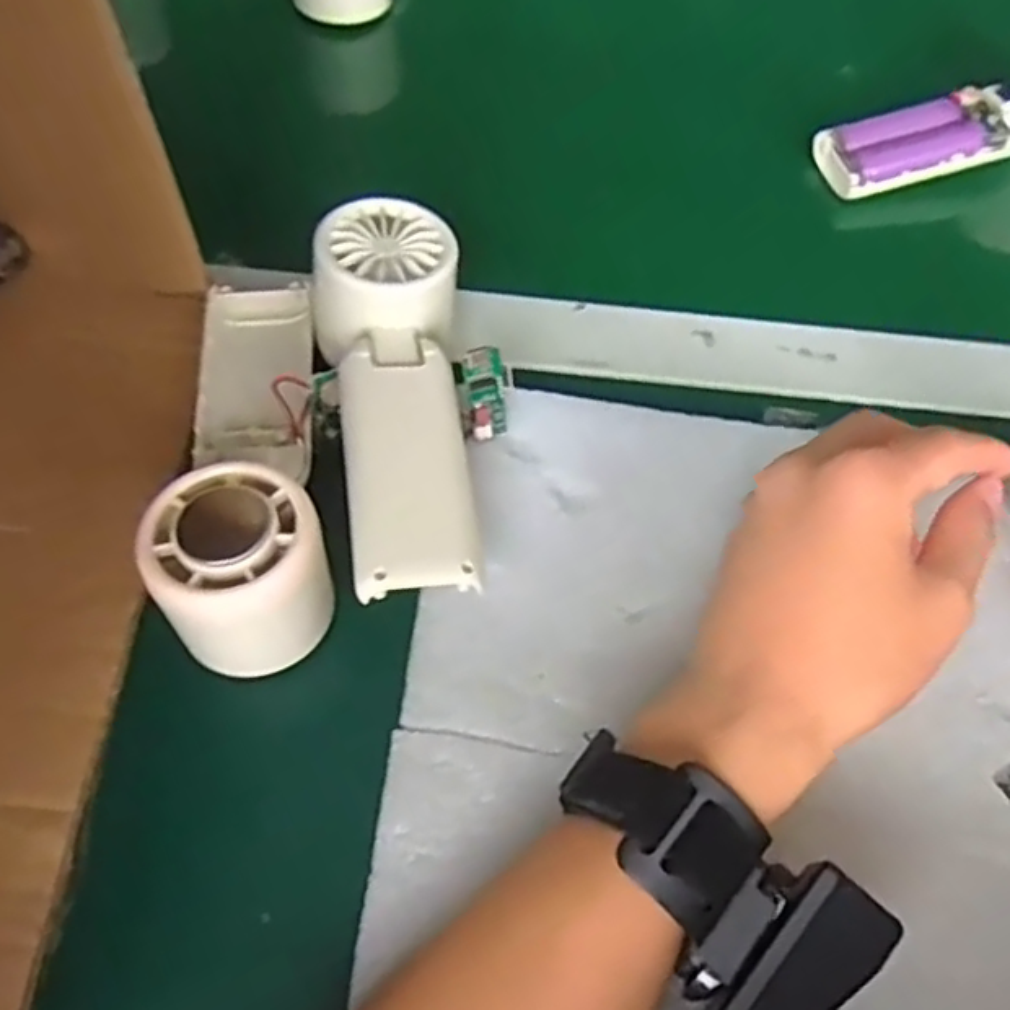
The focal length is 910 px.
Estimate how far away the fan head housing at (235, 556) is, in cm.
30.8
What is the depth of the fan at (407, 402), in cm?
34.2
